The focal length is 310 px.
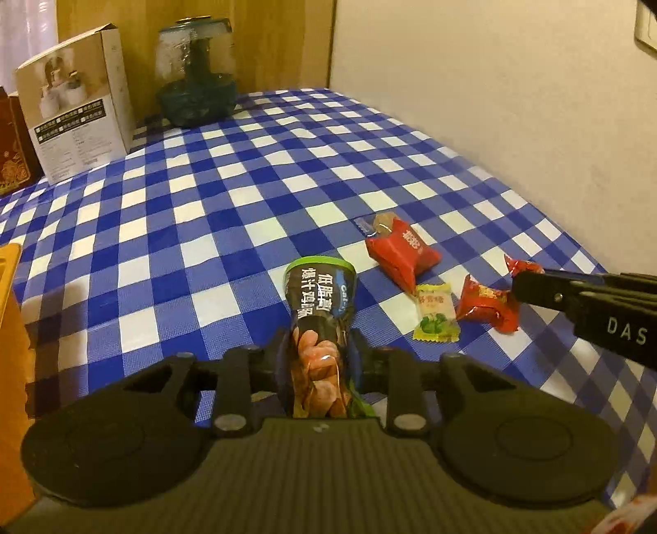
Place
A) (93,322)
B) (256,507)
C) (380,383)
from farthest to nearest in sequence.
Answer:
(93,322) > (380,383) > (256,507)

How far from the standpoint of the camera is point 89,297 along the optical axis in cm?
18.2

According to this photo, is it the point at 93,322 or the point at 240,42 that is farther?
the point at 240,42

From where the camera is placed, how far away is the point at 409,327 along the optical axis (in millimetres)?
184

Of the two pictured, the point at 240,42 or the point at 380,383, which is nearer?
the point at 380,383

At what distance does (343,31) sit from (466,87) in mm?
304

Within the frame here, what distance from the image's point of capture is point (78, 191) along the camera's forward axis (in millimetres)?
281

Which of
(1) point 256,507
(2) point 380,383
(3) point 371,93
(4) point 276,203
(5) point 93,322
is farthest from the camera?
(3) point 371,93

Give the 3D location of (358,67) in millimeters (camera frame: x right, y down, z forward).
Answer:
(73, -361, 490)

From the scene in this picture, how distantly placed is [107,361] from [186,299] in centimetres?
7.0

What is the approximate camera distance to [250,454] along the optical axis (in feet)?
0.165

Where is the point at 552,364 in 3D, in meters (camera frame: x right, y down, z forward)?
(0.165, 0.074, 0.160)

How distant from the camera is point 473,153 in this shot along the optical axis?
1.192 feet

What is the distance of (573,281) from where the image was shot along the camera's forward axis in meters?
0.115

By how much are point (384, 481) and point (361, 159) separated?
339 mm

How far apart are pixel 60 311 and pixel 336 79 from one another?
2.025 ft

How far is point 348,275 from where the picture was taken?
18.9 centimetres

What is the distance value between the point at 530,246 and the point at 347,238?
0.186m

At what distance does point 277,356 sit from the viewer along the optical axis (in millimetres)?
107

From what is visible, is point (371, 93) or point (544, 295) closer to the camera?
point (544, 295)

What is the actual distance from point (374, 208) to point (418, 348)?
142 millimetres

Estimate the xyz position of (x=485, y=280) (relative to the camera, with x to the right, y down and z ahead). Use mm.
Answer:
(131, 16, 216)

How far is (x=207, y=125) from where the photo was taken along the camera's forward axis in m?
0.401
